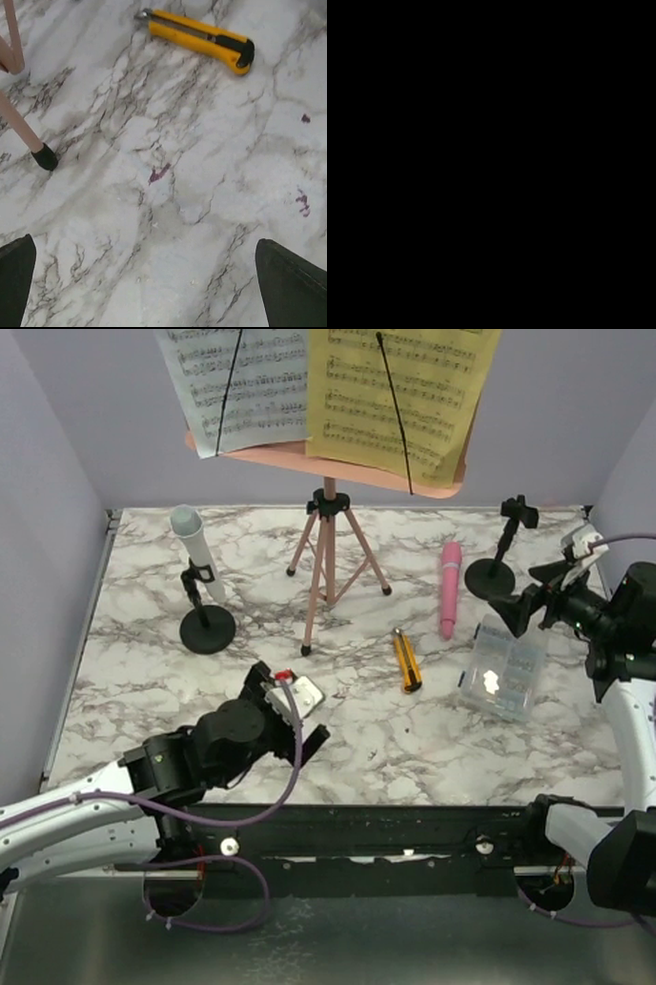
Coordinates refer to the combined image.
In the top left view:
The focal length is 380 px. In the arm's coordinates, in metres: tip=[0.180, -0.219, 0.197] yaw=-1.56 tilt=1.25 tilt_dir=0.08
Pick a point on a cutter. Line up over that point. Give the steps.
Cutter: pixel (199, 39)
Where the gripper would land: (195, 299)
Gap right in the image ≈ 0.016 m
Gap up in the image ≈ 0.255 m
Image right, in the arm's axes = (cos(yaw), sin(yaw)) = (cos(-1.56), sin(-1.56)) = (0.011, -1.000)
Image up, in the arm's axes = (-sin(yaw), cos(yaw)) = (1.000, 0.011)
Move = gap right · image right + gap up · image up = 0.016 · (0.011, -1.000) + 0.255 · (1.000, 0.011) = (0.255, -0.013) m
New position = tip + move = (0.180, -0.219) + (0.255, -0.013) = (0.435, -0.232) m
Distance to move = √(0.255² + (-0.013)²) = 0.255 m
Lined up before the move (within 0.02 m)? 0.255 ≥ 0.02, so no
